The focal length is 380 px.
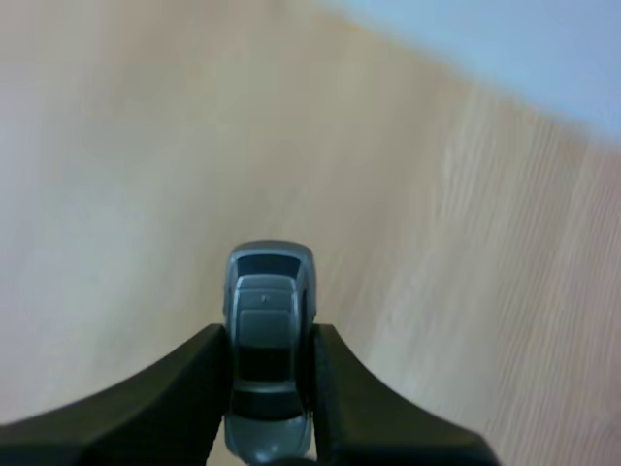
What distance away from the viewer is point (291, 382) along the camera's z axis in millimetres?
107

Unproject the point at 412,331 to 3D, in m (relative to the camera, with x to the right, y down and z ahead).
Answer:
(0.056, 0.053, 0.209)

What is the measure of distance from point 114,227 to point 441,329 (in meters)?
0.19

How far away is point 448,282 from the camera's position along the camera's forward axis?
0.709 ft

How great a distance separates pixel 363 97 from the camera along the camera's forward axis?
0.23 m

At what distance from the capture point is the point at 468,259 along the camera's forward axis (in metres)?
0.22

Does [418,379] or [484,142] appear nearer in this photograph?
[418,379]

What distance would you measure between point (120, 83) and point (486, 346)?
0.845ft

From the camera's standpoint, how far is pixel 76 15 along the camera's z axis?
218 mm

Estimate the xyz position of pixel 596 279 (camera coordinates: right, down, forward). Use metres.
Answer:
(0.174, 0.026, 0.228)

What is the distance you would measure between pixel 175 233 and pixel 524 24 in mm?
223

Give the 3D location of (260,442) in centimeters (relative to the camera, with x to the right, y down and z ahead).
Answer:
(-1.5, 5.9, 10.8)

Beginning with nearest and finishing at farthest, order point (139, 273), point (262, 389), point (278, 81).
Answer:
point (262, 389) < point (139, 273) < point (278, 81)

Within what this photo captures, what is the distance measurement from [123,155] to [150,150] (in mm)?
15

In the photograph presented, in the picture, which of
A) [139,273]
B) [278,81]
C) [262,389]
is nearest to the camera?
[262,389]

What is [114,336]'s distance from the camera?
19.0 cm

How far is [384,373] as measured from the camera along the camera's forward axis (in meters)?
0.20

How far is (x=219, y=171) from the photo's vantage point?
21.2 centimetres

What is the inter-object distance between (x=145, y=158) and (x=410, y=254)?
15.9cm

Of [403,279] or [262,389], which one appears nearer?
[262,389]

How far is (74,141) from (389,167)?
0.585 feet

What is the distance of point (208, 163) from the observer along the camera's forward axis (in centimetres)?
21.2

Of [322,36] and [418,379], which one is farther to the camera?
[322,36]
